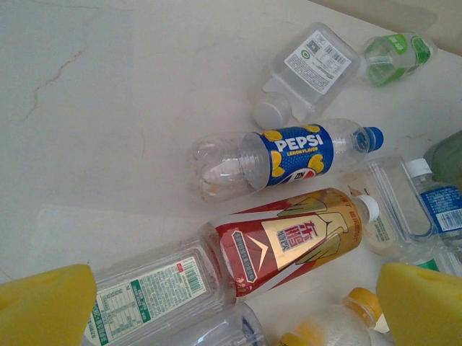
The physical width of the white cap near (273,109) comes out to 4 centimeters.
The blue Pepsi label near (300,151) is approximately 5 centimeters in width.
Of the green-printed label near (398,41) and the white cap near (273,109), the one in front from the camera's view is the white cap.
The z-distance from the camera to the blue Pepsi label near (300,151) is 27 centimeters.
